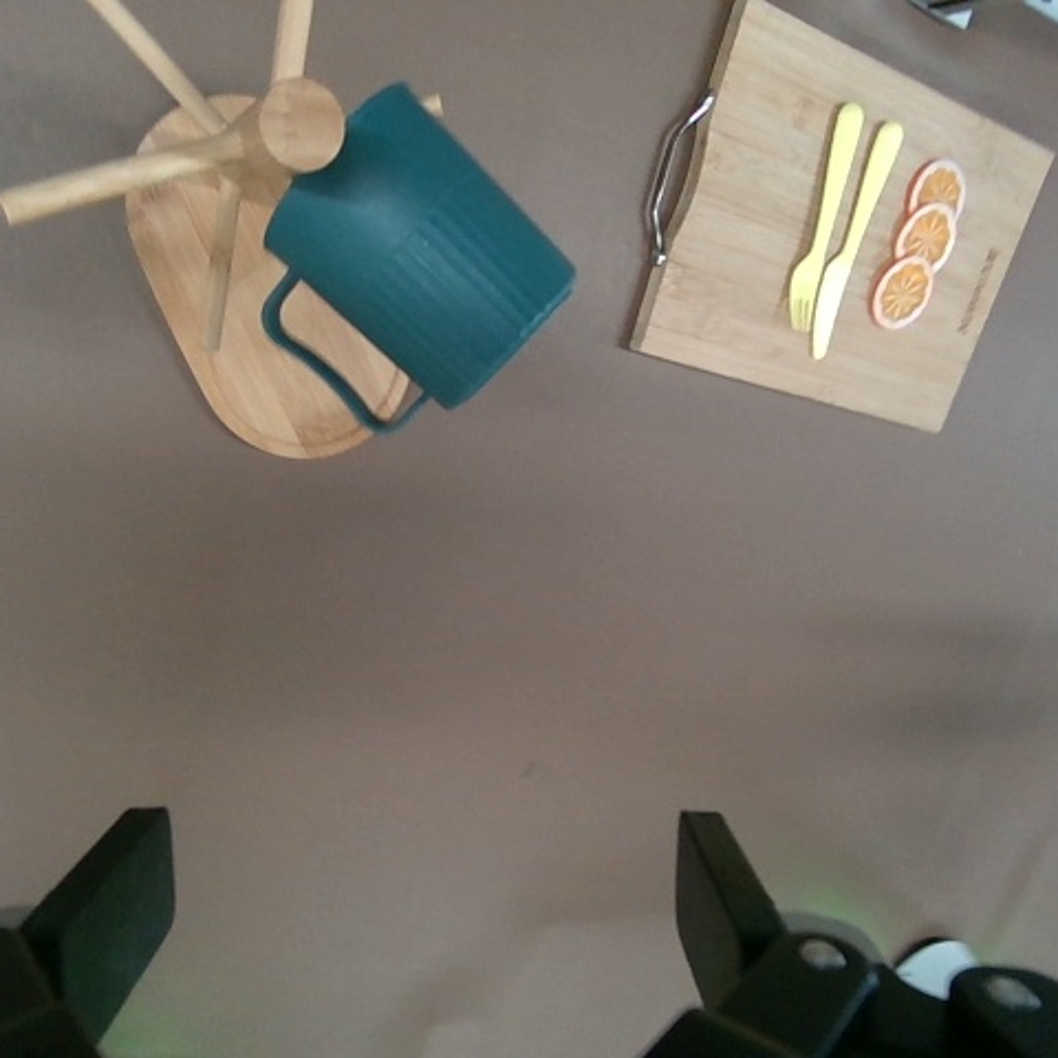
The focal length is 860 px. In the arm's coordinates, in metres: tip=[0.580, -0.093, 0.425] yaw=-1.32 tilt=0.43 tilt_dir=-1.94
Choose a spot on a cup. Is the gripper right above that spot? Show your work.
Cup: at (400, 232)
Spot straight below the gripper: (221, 434)
Error right in the image ≈ 0.051 m
Error up in the image ≈ 0.116 m
Image right, in the arm's axes = (cos(yaw), sin(yaw)) = (cos(-1.32), sin(-1.32)) = (0.248, -0.969)
Image up, in the arm's axes = (-sin(yaw), cos(yaw)) = (0.969, 0.248)
Move = error right × image right + error up × image up = 0.051 × (0.248, -0.969) + 0.116 × (0.969, 0.248) = (0.125, -0.021) m
New position = tip + move = (0.580, -0.093) + (0.125, -0.021) = (0.705, -0.114) m
Distance to move = √(0.125² + (-0.021)²) = 0.127 m
Lined up (within 0.02 m)? 0.127 ≥ 0.02, so no
